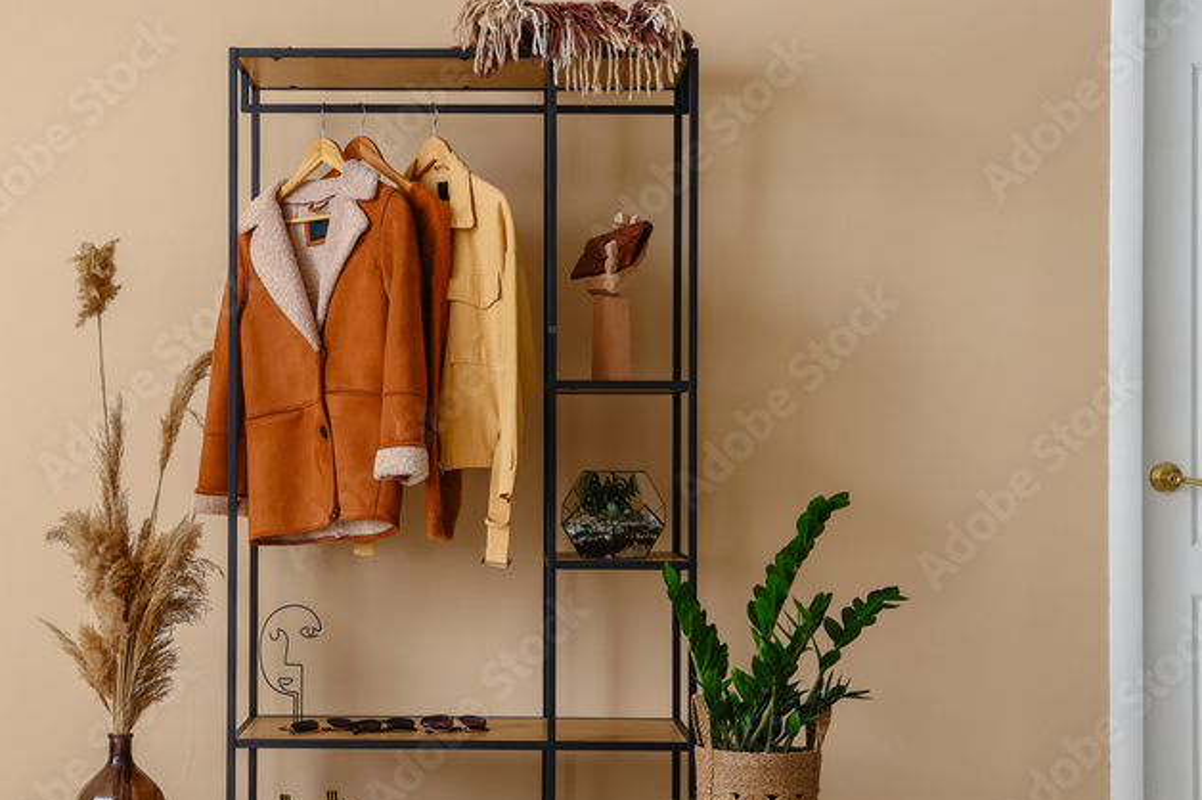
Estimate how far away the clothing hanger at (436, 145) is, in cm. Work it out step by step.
Opposite edges: (431, 106), (462, 168)
Real size: about 13.5 cm
Size in pixels = sqrt((462 - 431)^2 + (168 - 106)^2) = 69 px
Focal length: about 1450 px
Distance from the camera = focal length * real size / size in pixels = 1450 * 13.5 / 69 = 283.7 cm
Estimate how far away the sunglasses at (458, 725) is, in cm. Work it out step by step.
Opposite edges: (419, 723), (488, 723)
Real size: about 13.4 cm
Size in pixels = 488 - 419 = 69 px
Distance from the camera = focal length * real size / size in pixels = 1450 * 13.4 / 69 = 281.6 cm
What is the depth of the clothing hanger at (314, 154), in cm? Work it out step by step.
Opposite edges: (323, 112), (278, 198)
Real size: about 18.7 cm
Size in pixels = sqrt((323 - 278)^2 + (198 - 112)^2) = 97 px
Distance from the camera = focal length * real size / size in pixels = 1450 * 18.7 / 97 = 279.5 cm
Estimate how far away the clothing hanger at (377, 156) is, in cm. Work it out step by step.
Opposite edges: (360, 111), (409, 192)
Real size: about 18.3 cm
Size in pixels = sqrt((409 - 360)^2 + (192 - 111)^2) = 95 px
Distance from the camera = focal length * real size / size in pixels = 1450 * 18.3 / 95 = 279.3 cm
